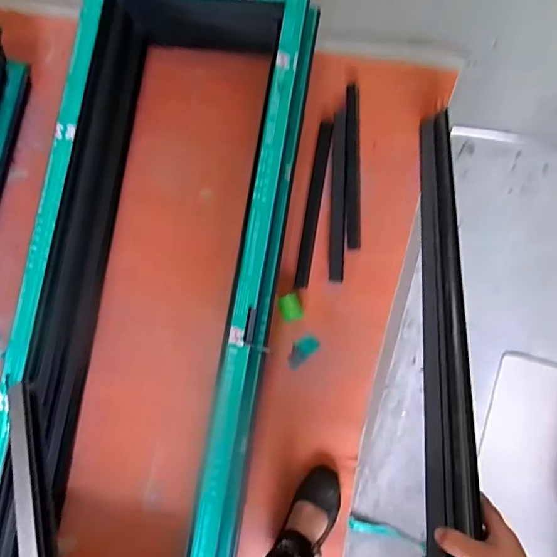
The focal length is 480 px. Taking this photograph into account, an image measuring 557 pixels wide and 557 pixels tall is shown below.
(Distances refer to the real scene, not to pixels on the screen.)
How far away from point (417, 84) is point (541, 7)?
53.6 centimetres

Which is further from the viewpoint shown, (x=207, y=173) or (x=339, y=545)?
(x=207, y=173)

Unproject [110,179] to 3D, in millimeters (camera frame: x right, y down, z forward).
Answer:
(-385, -227, 1093)

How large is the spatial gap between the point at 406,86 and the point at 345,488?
0.910m

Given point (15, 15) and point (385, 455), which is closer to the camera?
point (385, 455)

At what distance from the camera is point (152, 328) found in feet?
3.743

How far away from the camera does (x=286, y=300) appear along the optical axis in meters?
1.041

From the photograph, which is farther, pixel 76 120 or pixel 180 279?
pixel 180 279

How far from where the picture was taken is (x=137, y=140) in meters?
1.149

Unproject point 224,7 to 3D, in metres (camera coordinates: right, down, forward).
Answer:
(-0.123, -0.613, 1.083)

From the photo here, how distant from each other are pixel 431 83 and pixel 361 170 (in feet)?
0.832

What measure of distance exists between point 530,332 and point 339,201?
0.504 meters

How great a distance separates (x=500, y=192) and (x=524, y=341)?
33.9 cm

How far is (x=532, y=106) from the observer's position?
1.288 metres

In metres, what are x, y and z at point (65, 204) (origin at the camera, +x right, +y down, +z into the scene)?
(-0.439, -0.153, 0.985)

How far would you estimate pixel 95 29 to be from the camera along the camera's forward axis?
3.320 feet

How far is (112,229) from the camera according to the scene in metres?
1.130

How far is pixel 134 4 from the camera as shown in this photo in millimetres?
1088

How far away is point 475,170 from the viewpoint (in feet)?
3.597

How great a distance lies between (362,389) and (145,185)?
69.1cm

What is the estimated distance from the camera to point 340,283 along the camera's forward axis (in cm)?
107.7
